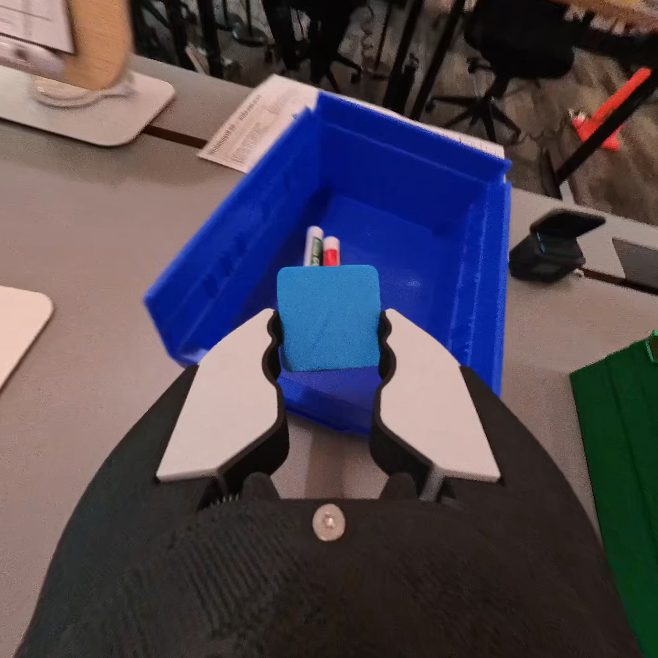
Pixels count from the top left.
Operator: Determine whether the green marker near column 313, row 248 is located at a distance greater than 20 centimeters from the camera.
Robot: yep
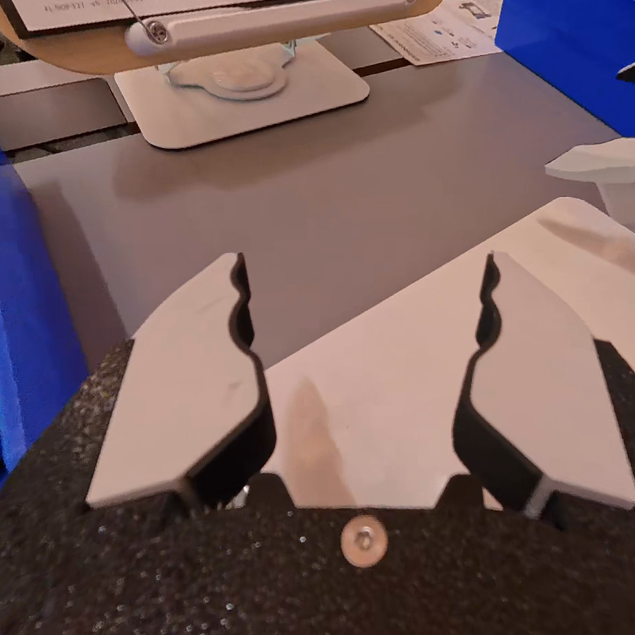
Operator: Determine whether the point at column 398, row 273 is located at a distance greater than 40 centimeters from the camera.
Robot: nope
